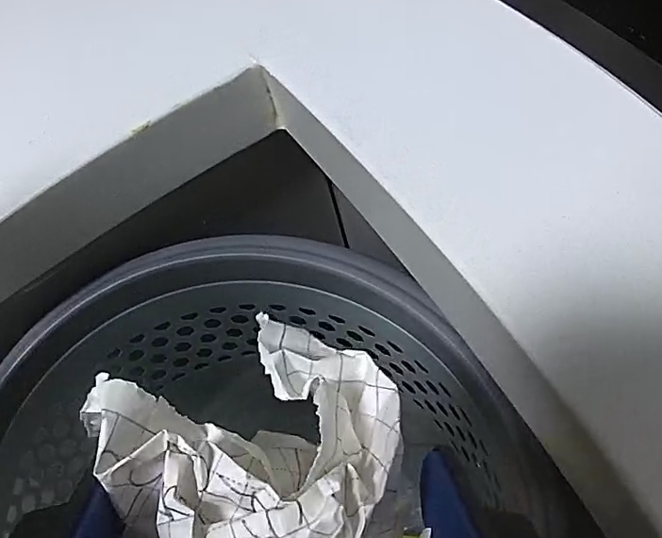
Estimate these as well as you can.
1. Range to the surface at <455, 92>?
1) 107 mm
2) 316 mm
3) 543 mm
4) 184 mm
4
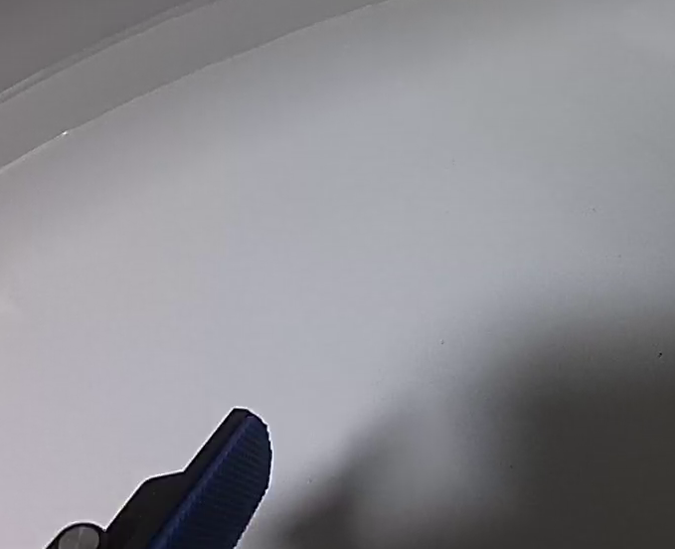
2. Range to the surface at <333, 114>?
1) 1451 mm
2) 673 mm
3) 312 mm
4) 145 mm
3
